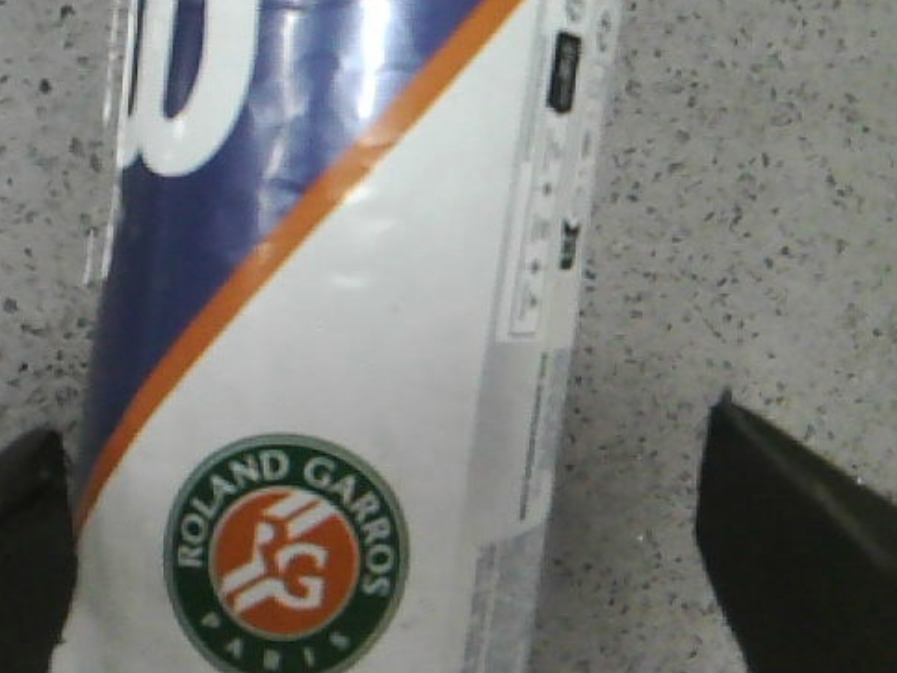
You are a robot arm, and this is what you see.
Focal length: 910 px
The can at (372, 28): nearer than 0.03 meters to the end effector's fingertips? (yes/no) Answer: no
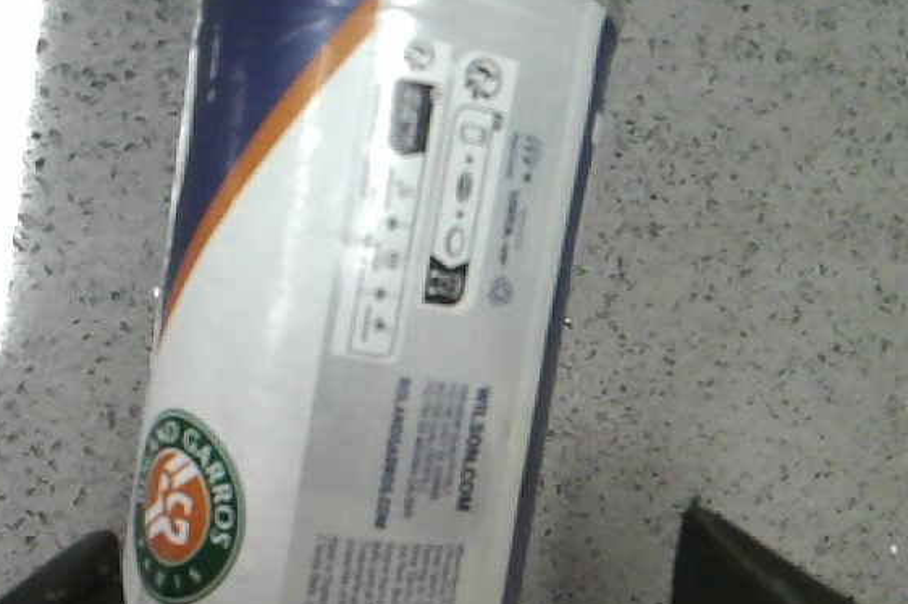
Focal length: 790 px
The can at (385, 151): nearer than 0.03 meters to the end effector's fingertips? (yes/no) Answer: no
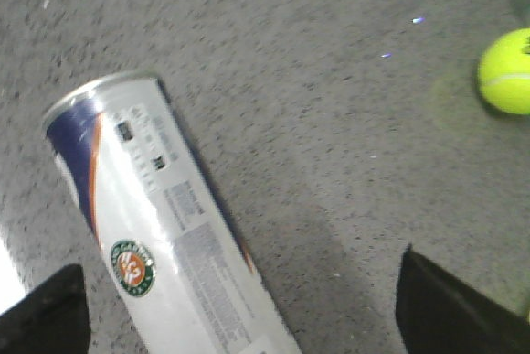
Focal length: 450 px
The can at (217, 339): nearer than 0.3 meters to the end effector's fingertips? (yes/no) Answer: yes
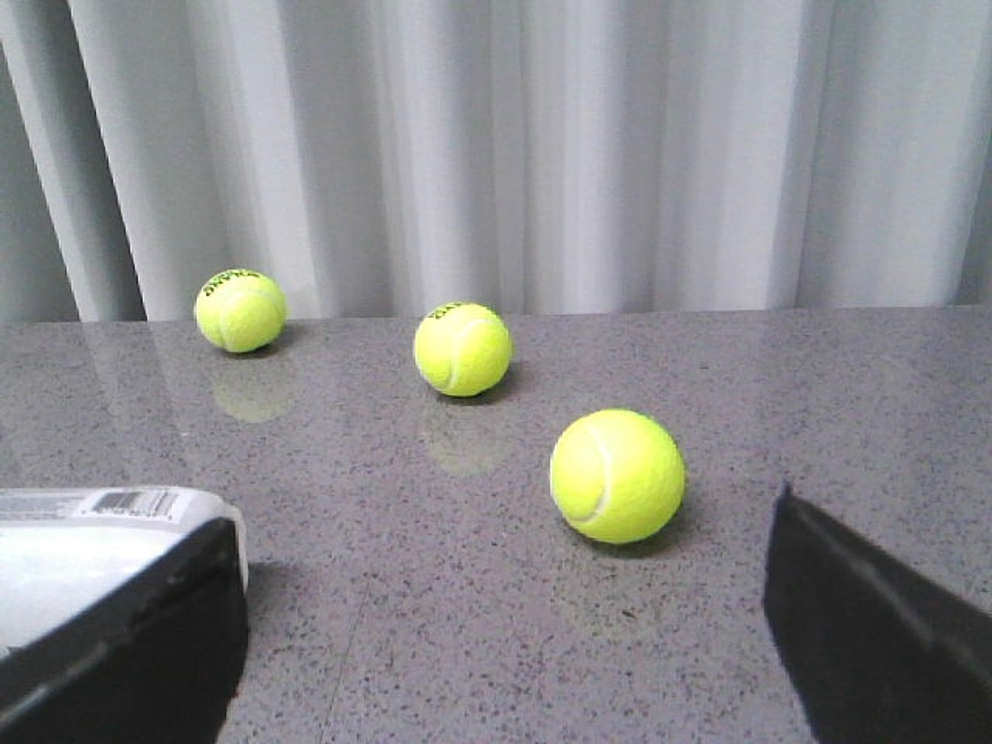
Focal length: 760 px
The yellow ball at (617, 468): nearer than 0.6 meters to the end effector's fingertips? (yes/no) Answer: yes
